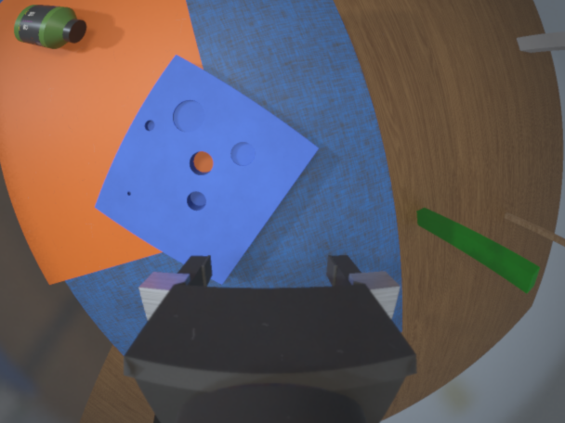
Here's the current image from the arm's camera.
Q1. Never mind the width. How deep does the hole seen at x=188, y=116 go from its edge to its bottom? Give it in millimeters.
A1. 3

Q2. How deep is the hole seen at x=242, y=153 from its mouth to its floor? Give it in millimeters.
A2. 4

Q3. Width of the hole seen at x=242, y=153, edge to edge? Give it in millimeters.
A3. 24

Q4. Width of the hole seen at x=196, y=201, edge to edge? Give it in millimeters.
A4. 21

